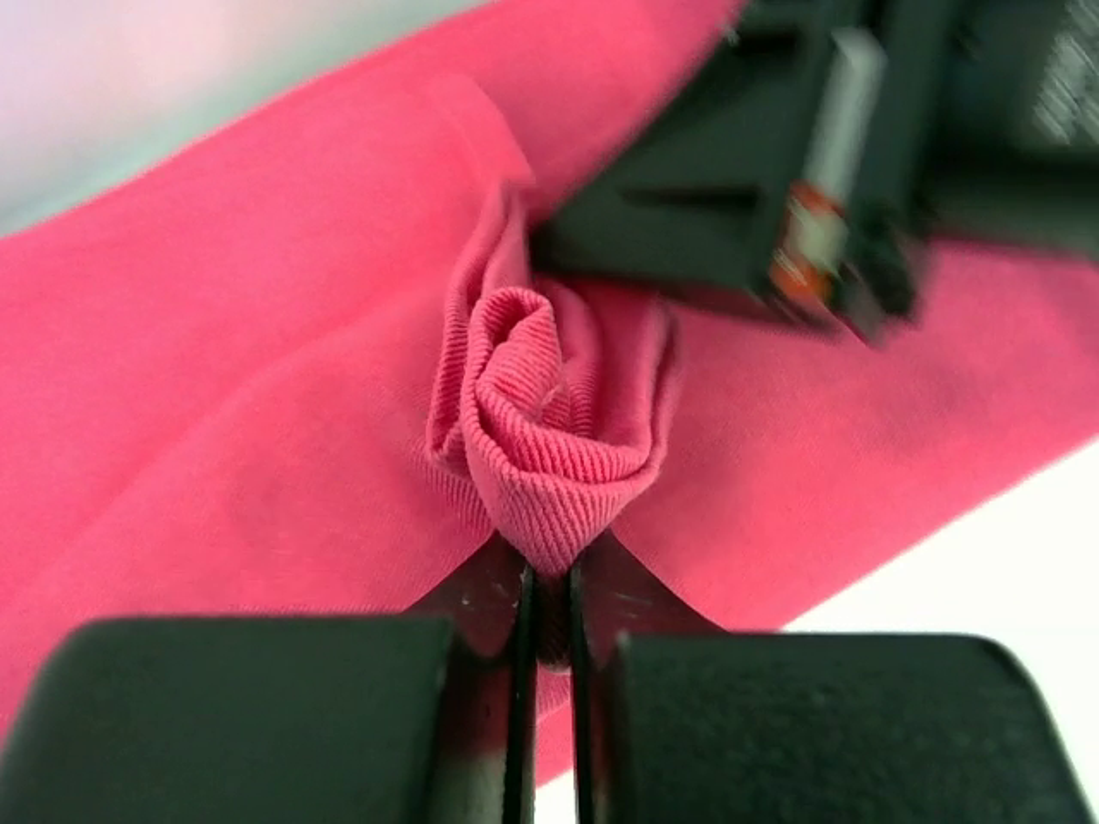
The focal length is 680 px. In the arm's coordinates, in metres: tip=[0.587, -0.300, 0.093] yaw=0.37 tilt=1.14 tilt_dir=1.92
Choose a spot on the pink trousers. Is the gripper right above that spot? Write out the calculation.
Pink trousers: at (242, 397)
Going straight down, the gripper lands at: (551, 498)
Error right in the image ≈ -0.091 m
Error up in the image ≈ 0.036 m
Image right, in the arm's axes = (cos(yaw), sin(yaw)) = (cos(0.37), sin(0.37)) = (0.932, 0.362)
Image up, in the arm's axes = (-sin(yaw), cos(yaw)) = (-0.362, 0.932)
Move = error right × image right + error up × image up = -0.091 × (0.932, 0.362) + 0.036 × (-0.362, 0.932) = (-0.098, 0.001) m
New position = tip + move = (0.587, -0.300) + (-0.098, 0.001) = (0.489, -0.299) m
Length of the move = √((-0.098)² + 0.001²) = 0.098 m
Lined up (within 0.02 m)? 0.098 ≥ 0.02, so no
